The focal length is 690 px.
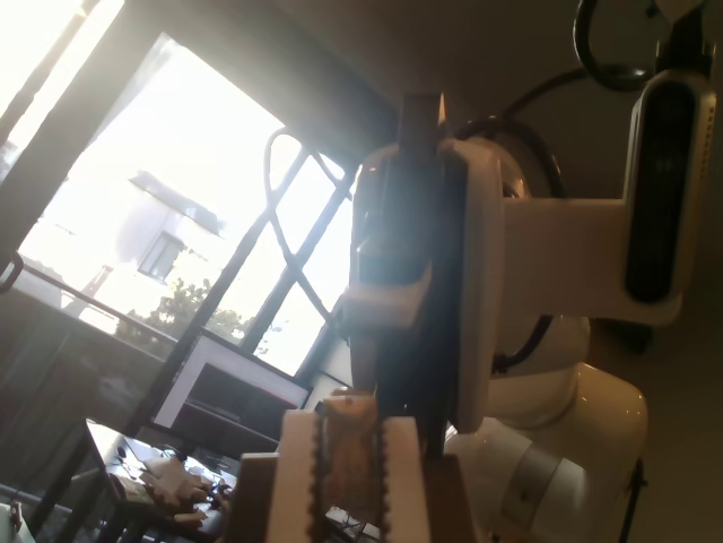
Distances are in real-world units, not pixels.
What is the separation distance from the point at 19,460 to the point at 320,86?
191.4 centimetres

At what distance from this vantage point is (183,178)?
3019 millimetres

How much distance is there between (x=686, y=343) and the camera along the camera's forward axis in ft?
9.464

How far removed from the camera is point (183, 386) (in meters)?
2.084

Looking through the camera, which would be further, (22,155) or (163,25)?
(163,25)

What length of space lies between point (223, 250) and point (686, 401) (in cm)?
205.1

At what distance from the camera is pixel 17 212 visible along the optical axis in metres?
2.367

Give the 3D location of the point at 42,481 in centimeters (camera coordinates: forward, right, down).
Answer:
(285.2, -131.5, 83.9)

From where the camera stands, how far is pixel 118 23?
248.6 cm

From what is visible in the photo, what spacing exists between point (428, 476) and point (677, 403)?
291.4 centimetres

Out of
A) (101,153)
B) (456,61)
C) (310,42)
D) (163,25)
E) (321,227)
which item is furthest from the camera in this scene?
(321,227)

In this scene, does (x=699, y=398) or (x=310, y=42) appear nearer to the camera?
(x=310, y=42)

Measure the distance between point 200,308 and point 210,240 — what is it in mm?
312

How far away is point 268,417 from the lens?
2.322 metres

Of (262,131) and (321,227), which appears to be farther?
(321,227)

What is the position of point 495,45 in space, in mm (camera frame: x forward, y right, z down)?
(1938, 370, -644)

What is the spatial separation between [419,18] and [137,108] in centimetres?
139.5

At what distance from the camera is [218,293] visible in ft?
10.386

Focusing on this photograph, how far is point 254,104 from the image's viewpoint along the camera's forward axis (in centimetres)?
314.0

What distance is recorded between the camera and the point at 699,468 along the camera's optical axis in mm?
2459

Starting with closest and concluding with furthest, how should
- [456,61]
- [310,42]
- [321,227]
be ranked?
[456,61]
[310,42]
[321,227]

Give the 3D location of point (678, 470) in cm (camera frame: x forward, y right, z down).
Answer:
(252.6, 114.6, 70.2)

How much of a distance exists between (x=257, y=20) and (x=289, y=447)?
248.1 cm
